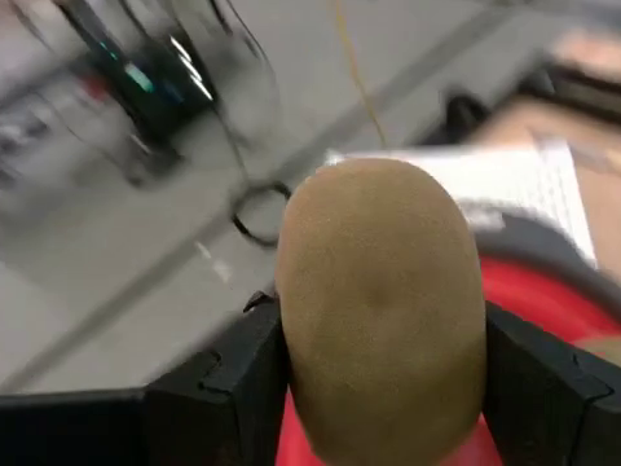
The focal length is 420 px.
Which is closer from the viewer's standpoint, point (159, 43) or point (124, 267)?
point (124, 267)

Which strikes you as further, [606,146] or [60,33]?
[60,33]

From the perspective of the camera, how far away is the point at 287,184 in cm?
198.0

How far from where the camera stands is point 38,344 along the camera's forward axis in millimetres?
1805

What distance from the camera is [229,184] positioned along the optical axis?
210.2cm

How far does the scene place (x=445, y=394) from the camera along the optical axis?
0.269 feet

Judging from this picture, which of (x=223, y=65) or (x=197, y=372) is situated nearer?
(x=197, y=372)

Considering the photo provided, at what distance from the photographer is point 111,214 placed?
2231 mm

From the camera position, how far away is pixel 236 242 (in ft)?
6.000

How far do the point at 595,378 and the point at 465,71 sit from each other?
238.1cm

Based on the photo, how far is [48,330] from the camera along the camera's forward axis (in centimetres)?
184.2

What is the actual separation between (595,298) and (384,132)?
190.6 cm

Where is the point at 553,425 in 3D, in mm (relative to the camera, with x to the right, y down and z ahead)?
(39, 31, 64)

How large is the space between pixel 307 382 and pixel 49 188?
9.635 feet

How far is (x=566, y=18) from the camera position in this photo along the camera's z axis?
217.8cm

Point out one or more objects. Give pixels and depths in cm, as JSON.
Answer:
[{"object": "brown-green oval fruit", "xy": [383, 298], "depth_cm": 8.2}]

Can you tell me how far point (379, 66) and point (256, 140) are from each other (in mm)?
832

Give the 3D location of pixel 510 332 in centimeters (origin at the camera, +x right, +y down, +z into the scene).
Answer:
(3.9, 1.9, 7.9)
